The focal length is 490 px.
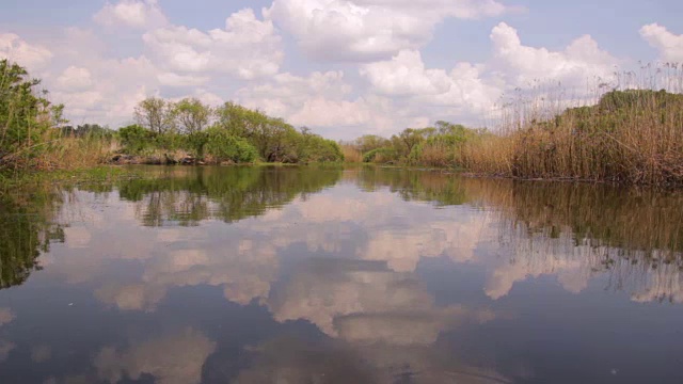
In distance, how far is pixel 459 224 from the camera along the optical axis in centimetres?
736

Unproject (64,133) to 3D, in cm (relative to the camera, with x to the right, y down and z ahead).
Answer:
(-1024, -215, 1812)

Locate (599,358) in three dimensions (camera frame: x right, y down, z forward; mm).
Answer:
(1453, 942, 2764)

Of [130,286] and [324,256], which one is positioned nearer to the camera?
[130,286]

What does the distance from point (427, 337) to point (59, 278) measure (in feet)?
10.3

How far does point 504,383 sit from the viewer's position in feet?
8.11

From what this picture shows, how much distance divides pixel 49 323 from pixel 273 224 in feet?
13.4

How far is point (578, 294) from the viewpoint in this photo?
3920 mm

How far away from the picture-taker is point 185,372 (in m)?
2.56

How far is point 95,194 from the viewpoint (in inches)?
432

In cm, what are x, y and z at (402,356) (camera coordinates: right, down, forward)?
(34, 93, 275)

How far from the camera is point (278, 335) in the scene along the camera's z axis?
3018mm

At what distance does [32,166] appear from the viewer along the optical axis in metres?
13.3

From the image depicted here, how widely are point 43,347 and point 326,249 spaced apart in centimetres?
318

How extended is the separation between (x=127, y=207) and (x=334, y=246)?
4.90 m

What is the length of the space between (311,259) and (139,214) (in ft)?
13.4

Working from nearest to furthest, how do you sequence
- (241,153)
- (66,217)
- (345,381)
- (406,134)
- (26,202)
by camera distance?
(345,381) < (66,217) < (26,202) < (241,153) < (406,134)

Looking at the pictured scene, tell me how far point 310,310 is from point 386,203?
7.10m

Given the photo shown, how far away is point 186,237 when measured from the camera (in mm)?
6004

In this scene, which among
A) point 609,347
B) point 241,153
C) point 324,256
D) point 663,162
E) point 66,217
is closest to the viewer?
point 609,347

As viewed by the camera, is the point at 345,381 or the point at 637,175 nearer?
the point at 345,381

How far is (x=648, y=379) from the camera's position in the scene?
2531 mm

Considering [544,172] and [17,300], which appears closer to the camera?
[17,300]
